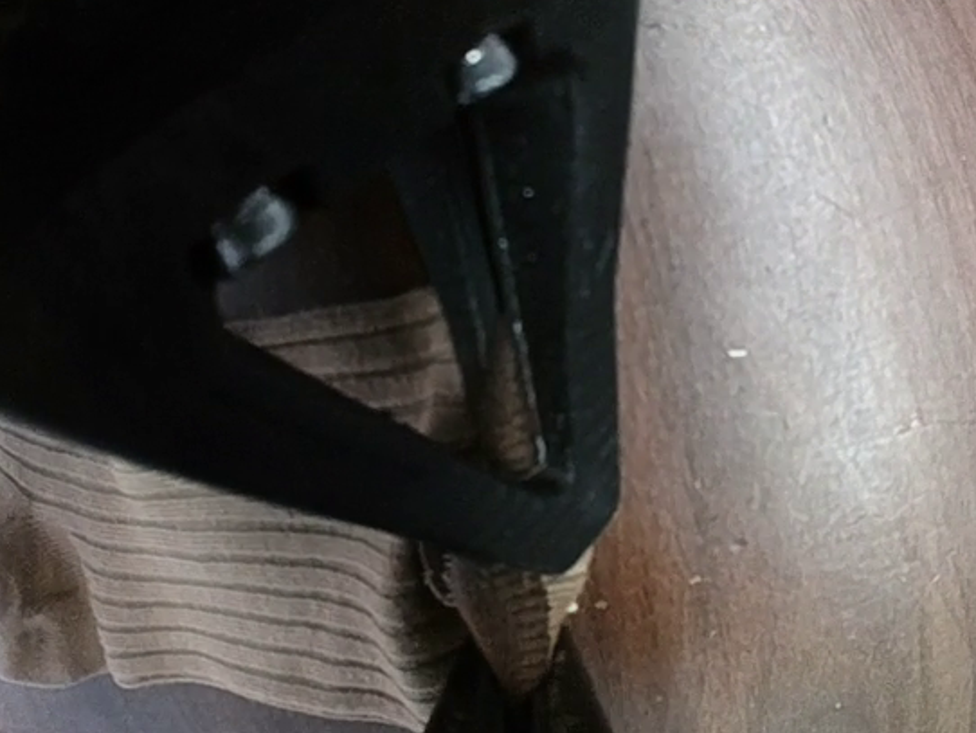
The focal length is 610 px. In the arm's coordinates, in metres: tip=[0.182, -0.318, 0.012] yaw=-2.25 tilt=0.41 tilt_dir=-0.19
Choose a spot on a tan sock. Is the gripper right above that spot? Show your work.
Tan sock: at (191, 589)
Spot straight below the gripper: (523, 640)
Gap right in the picture: about -0.071 m
Gap up in the picture: about -0.002 m
Picture right, in the arm's axes = (cos(yaw), sin(yaw)) = (cos(-2.25), sin(-2.25)) = (-0.628, -0.778)
Picture up, in the arm's axes = (-sin(yaw), cos(yaw)) = (0.778, -0.628)
Move = gap right * picture right + gap up * picture up = -0.071 * (-0.628, -0.778) + (-0.002) * (0.778, -0.628) = (0.043, 0.056) m
Goal = tip + move = (0.182, -0.318) + (0.043, 0.056) = (0.225, -0.262) m
Length of the move = sqrt(0.043^2 + 0.056^2) = 0.071 m
Lined up (within 0.02 m)? 0.071 >= 0.02, so no
